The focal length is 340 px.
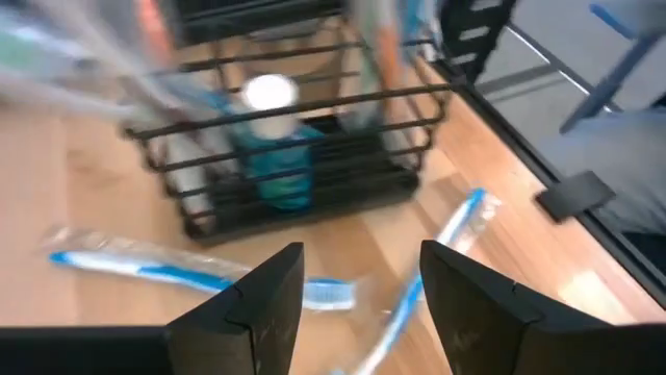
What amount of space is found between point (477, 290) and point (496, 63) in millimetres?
1943

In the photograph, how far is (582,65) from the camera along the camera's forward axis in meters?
1.76

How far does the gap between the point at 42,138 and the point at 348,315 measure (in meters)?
0.26

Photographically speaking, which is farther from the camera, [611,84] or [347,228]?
[611,84]

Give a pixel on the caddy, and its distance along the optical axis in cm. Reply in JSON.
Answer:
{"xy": [311, 188], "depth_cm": 21.5}

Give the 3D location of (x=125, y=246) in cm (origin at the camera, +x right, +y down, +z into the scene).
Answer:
(-13.2, 3.5, 21.1)

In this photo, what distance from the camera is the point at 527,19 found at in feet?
6.47

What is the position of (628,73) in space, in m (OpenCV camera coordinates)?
(0.594, -0.238, 0.676)

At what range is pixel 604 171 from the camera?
531mm

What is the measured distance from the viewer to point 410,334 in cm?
19.2

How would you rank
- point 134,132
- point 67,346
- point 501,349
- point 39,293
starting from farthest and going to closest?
1. point 39,293
2. point 134,132
3. point 501,349
4. point 67,346

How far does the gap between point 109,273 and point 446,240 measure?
211 mm

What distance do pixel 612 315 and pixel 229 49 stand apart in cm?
36.6

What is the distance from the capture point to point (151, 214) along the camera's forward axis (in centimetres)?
22.4

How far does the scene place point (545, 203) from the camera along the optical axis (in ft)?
0.79

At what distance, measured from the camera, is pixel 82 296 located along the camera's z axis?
0.634 ft

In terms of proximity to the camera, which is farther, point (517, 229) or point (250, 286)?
point (517, 229)

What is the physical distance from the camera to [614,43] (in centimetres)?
188.6

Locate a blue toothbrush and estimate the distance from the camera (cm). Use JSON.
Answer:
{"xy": [187, 273], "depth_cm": 20.2}

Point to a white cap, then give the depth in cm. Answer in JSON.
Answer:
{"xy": [273, 135], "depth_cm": 15.7}
